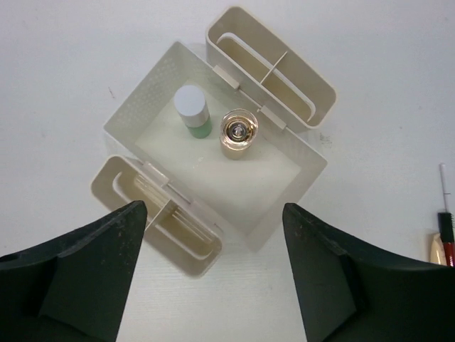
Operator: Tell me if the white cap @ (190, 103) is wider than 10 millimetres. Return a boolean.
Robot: True
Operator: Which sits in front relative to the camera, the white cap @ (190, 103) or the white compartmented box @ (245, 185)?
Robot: The white cap
